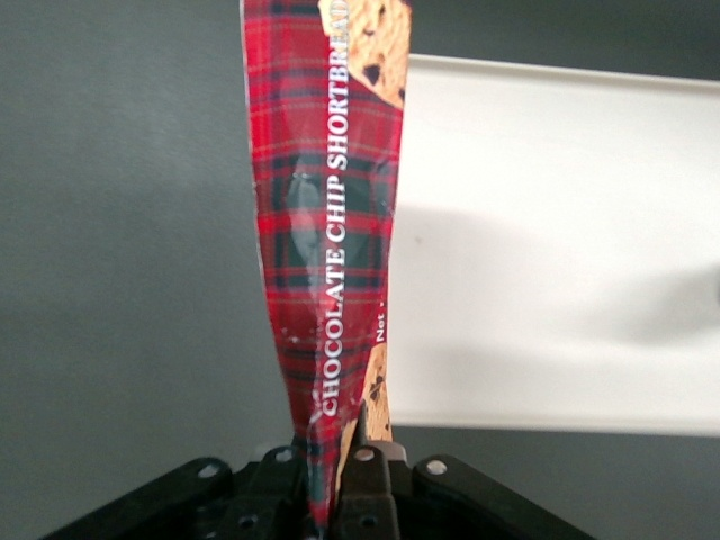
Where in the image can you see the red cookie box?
326,248
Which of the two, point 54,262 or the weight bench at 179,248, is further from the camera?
Not in frame
